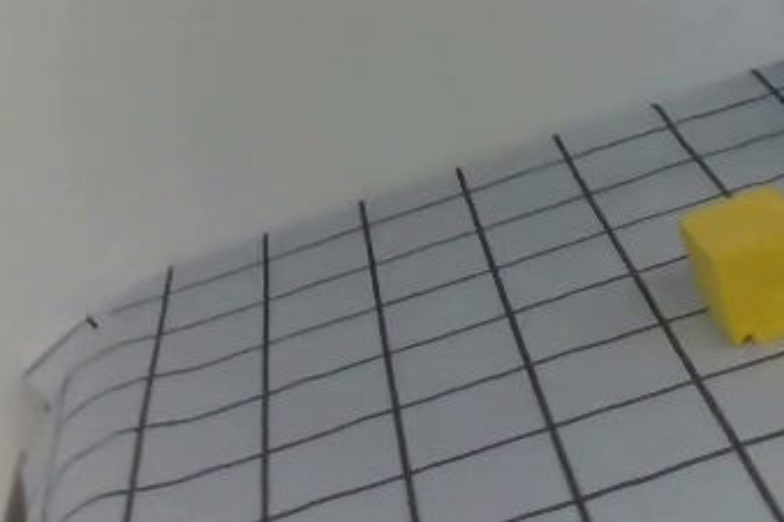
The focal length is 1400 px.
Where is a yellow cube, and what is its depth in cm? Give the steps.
Pixel: (755, 245)
Edges: (737, 197), (781, 336)
Span in pixels = sqrt((781 - 737)^2 + (336 - 197)^2) = 146 px
Real span: about 5.0 cm
Depth = focal length * real span / span in pixels = 1400 * 5.0 / 146 = 47.9 cm
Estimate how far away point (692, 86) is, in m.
0.702
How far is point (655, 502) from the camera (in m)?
0.417
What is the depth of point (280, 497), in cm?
48.2
